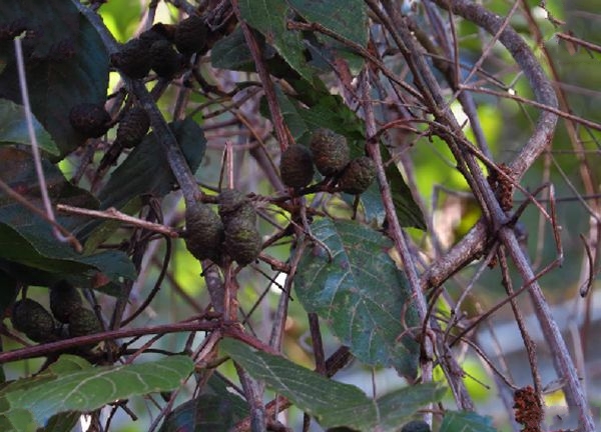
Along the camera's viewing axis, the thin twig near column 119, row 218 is 528mm out.
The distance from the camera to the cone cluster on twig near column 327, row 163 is 564mm.
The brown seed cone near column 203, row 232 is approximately 14mm in width.
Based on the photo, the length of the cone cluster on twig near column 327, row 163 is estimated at 36mm.
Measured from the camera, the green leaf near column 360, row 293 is 567mm away.
